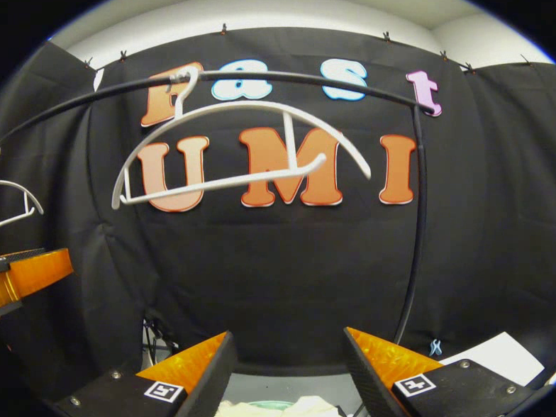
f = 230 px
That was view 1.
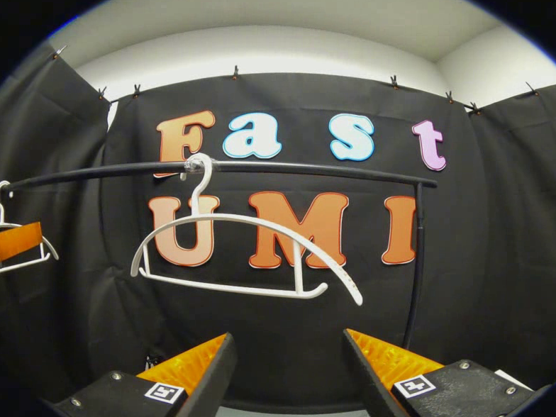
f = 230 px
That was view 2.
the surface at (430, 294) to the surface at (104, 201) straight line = 1.581m
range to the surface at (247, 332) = 0.836m
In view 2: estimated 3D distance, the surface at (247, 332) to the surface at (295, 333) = 0.208m
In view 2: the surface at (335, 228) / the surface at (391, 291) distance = 0.415m
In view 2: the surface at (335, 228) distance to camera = 0.842m
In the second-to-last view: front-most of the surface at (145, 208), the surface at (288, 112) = the surface at (288, 112)
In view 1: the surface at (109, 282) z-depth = 0.768m
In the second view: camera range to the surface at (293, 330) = 0.828m
